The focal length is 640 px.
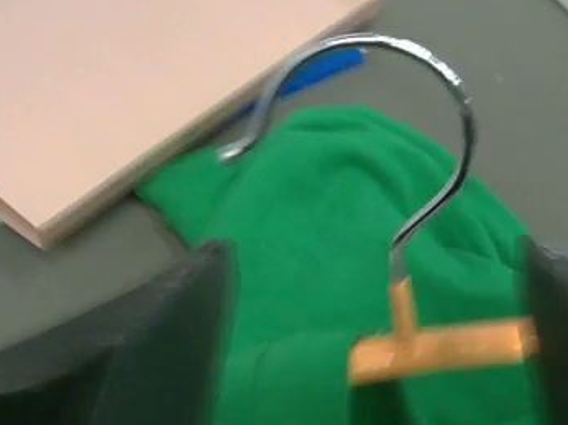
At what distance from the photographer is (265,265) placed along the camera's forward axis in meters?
0.308

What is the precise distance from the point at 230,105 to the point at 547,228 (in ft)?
0.694

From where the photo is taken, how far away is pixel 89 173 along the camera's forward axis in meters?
0.349

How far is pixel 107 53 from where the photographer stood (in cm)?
42.4

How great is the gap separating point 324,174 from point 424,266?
0.228 feet

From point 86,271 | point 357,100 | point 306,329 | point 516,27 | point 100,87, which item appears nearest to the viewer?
point 306,329

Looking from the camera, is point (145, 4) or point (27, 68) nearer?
point (27, 68)

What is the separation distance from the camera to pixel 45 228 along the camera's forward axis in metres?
0.331

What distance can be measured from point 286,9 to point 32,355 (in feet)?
1.341

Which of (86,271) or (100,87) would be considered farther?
(100,87)

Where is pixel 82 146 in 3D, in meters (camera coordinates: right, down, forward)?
(-0.108, -0.036, 0.363)

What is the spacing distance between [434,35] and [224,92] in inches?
7.78

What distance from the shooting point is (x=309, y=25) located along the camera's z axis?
448 mm

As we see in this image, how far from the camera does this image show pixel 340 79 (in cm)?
46.1

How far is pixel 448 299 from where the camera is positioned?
30.4 centimetres

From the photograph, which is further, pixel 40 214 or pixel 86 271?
pixel 86 271

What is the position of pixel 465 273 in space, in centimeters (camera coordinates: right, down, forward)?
(9.0, 3.0, 31.3)

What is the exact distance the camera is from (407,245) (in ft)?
1.026

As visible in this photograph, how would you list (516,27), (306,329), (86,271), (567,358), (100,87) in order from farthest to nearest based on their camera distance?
(516,27)
(100,87)
(86,271)
(306,329)
(567,358)

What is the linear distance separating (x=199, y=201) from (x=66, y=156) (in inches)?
2.88

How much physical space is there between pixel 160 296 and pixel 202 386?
0.032m

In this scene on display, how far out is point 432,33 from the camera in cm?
49.8

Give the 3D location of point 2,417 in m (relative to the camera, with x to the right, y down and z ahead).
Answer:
(-0.027, 0.020, 0.068)
